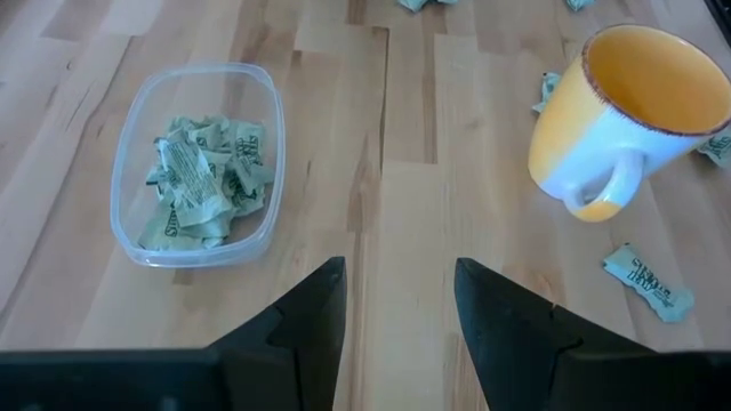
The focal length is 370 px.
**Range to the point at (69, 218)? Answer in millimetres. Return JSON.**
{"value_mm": 249}

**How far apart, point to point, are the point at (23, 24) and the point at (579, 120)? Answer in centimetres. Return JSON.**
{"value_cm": 45.6}

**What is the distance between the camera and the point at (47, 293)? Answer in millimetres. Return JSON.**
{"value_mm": 227}

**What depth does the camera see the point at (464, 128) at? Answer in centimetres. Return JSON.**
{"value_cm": 31.1}

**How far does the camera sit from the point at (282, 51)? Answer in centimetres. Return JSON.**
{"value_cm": 33.4}

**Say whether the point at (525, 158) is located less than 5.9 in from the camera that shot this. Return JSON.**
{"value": false}

